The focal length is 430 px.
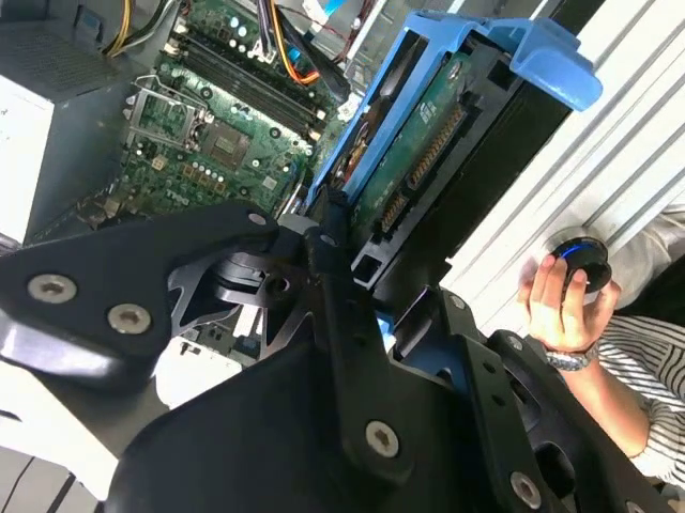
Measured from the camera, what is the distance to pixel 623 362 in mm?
770

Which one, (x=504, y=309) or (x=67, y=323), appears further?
(x=504, y=309)

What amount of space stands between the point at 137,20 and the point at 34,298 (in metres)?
0.42

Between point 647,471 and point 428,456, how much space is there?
0.81m

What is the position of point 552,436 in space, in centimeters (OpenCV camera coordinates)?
(4.8, 4.1, 9.5)

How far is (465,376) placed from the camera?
0.09m

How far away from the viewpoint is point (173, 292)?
0.303 feet

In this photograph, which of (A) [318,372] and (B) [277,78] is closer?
(A) [318,372]

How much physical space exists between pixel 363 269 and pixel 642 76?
0.43 m

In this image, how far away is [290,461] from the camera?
61 millimetres

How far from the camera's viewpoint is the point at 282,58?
1.144ft

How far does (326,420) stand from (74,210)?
427mm

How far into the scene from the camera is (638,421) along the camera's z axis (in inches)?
25.18

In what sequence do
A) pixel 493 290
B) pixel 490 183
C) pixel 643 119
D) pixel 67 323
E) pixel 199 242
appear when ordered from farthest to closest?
pixel 493 290
pixel 643 119
pixel 490 183
pixel 199 242
pixel 67 323

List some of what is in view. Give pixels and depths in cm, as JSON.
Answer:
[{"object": "black knob", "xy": [583, 262], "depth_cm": 45.7}, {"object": "disk", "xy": [423, 140], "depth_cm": 12.5}]

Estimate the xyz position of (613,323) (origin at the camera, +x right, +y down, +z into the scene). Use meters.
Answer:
(0.514, 0.130, 0.791)

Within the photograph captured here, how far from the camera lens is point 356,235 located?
5.52 inches

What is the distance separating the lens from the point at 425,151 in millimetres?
121
